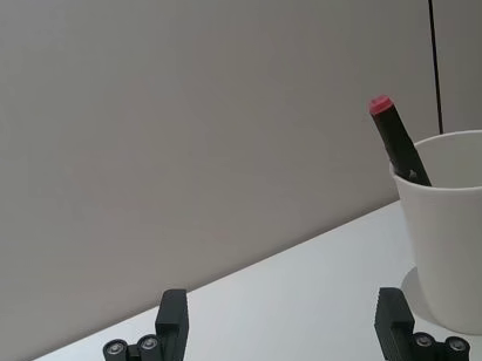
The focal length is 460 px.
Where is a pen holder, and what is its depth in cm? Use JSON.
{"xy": [473, 235], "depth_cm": 25.2}
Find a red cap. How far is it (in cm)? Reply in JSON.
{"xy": [381, 106], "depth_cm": 25.4}
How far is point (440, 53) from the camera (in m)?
0.455
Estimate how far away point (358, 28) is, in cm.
41.1
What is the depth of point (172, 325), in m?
0.158
